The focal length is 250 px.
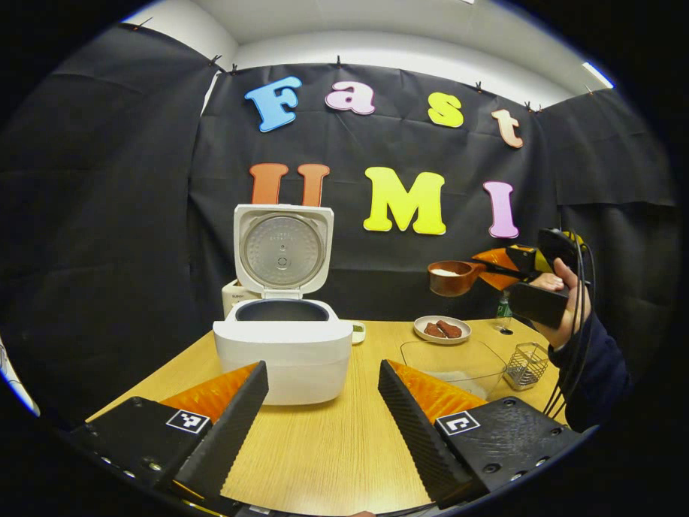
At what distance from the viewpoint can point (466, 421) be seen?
6.2 centimetres

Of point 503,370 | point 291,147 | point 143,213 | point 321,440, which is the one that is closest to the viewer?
point 321,440

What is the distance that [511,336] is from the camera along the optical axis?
62.5 centimetres

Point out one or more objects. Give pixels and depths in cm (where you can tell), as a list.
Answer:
- white rice cooker [281, 355]: 29.2 cm
- clear rice container [450, 362]
- metal chopstick holder [526, 364]
- wooden spoon [450, 279]
- small seasoning dish [358, 331]: 68.3 cm

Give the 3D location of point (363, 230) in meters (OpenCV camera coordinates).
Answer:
(0.070, -0.118, 0.881)

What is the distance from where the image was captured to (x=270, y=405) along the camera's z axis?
1.077 ft

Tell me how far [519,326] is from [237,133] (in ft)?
4.61

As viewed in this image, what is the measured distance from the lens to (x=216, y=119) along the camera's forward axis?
748mm

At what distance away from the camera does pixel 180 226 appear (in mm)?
735

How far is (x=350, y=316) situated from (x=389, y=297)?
172 millimetres

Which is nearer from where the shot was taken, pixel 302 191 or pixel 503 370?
pixel 503 370

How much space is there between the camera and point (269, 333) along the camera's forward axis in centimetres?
30.3

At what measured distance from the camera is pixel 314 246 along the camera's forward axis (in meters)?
0.54

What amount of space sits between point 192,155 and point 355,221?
741 millimetres

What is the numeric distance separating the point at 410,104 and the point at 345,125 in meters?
0.35

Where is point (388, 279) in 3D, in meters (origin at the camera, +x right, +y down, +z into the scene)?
(0.166, 0.089, 0.896)

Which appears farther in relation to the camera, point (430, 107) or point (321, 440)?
point (430, 107)

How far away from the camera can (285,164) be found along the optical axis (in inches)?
32.74
